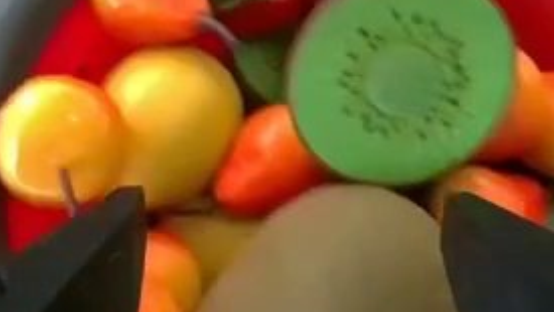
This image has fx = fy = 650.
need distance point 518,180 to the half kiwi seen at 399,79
43 mm.
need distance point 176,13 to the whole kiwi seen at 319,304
86 mm.
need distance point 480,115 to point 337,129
32 mm.
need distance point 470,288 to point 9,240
104 mm.
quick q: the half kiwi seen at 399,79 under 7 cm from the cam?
No.
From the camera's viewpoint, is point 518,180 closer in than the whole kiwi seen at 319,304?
No.
